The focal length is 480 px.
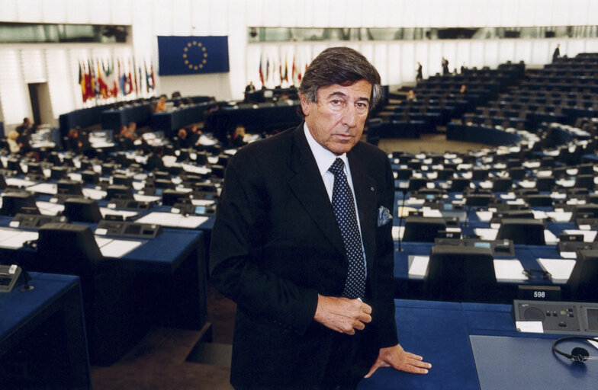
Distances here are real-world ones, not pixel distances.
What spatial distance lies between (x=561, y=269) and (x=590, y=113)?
1269cm

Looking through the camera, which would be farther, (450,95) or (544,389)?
(450,95)

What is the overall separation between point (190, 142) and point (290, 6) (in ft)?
42.7

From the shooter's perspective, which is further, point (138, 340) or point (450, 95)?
point (450, 95)

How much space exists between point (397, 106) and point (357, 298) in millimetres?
18020

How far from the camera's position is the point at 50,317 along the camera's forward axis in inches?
90.2

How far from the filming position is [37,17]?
14742 millimetres

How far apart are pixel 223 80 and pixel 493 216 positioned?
1840 cm

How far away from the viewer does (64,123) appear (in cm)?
1365

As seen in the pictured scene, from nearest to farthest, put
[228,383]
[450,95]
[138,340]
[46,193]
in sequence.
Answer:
[228,383]
[138,340]
[46,193]
[450,95]

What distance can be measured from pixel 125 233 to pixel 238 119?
1271cm

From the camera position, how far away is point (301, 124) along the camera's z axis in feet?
4.73

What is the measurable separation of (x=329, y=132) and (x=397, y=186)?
6.96m

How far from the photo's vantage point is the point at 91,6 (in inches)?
662

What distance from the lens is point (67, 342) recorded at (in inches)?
89.5

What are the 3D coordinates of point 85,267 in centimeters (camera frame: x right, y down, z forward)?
(-132, 45, 297)

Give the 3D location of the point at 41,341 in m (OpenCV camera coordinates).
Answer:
(-1.26, 0.72, 2.35)

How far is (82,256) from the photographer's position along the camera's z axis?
292cm

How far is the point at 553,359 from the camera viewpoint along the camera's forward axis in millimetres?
1491

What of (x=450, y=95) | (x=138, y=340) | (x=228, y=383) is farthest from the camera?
(x=450, y=95)

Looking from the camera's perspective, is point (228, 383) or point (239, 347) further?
point (228, 383)

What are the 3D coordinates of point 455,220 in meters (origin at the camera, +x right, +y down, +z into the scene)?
(1.49, 0.24, 4.58)

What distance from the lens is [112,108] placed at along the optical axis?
50.2 ft
